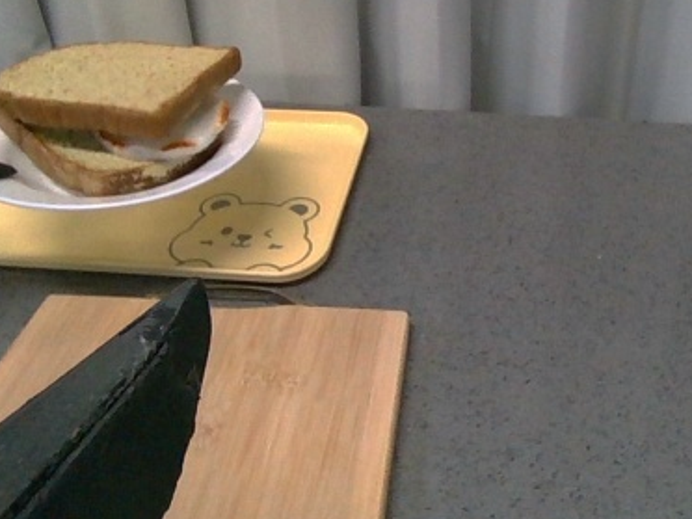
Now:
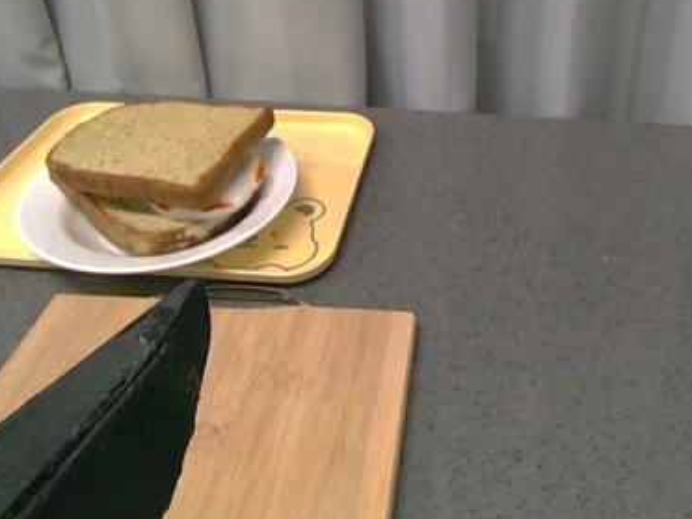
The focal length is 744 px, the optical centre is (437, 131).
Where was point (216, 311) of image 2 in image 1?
[214, 311]
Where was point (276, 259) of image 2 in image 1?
[270, 258]
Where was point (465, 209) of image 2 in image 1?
[460, 207]
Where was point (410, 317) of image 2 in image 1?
[403, 315]
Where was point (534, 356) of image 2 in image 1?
[528, 354]
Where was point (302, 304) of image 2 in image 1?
[295, 303]
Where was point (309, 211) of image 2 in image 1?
[303, 210]
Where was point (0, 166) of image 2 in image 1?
out of view
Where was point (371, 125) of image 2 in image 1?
[365, 124]
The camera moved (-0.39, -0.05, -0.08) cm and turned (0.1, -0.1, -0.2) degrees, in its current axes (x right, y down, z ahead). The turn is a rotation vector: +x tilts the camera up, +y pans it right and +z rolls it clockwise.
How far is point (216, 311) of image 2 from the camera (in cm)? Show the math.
Same point in image 1: (214, 311)
Lens distortion: small
Corrected for the turn = (214, 311) rotated by (-0.1, 0.1, 0.2) degrees = (215, 312)
Disparity in x = 215 - 216 = -1 px, too small to triangulate
Estimated depth: about 48.1 cm
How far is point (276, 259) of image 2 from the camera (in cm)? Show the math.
Same point in image 1: (270, 258)
Lens distortion: small
Corrected for the turn = (270, 258) rotated by (-0.1, 0.1, 0.2) degrees = (271, 259)
Disparity in x = 271 - 276 = -5 px, too small to triangulate
Estimated depth: about 53.8 cm
